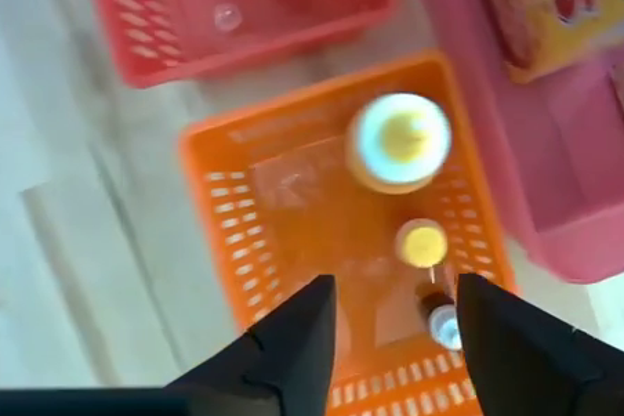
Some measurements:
1. How far past the fingertips, in the pointing direction, is the orange basket at (300, 224) (cm)? Use a full sentence.
Measured along the approach axis, the fingertips are short of the orange basket at (300, 224) by 12.3 centimetres.
2. How far off is the small bottle at (401, 131) from the hand's fingertips (cm)? Use a full sentence.
Measured at the fingertips, my distance to the small bottle at (401, 131) is 5.2 centimetres.
3. Sideways, where's the orange basket at (300, 224) compared to the fingertips (cm)? Use a full sentence.
Laterally, the orange basket at (300, 224) lies away from the gripper tips by 4.4 centimetres left.
